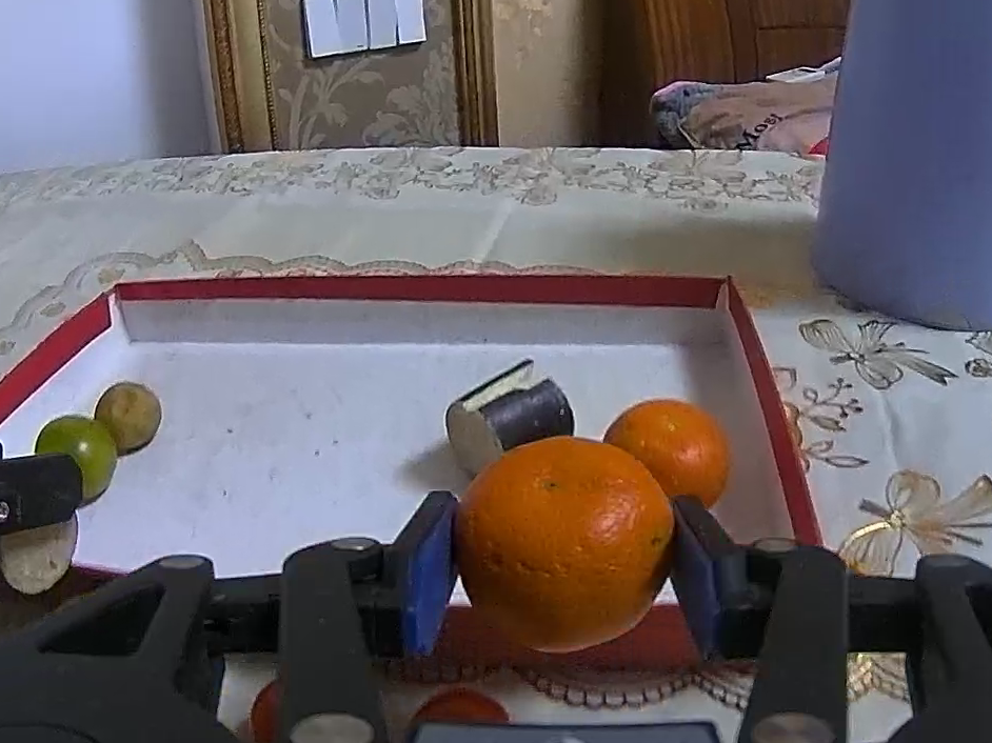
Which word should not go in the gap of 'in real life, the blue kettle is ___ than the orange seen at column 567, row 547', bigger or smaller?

smaller

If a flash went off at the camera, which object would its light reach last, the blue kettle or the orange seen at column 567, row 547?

the blue kettle

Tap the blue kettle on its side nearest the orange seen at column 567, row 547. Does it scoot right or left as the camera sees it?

right

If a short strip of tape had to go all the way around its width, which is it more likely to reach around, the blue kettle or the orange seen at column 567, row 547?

the orange

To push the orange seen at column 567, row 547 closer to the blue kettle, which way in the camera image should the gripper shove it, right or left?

right

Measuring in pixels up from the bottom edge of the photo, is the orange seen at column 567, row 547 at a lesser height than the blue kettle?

yes

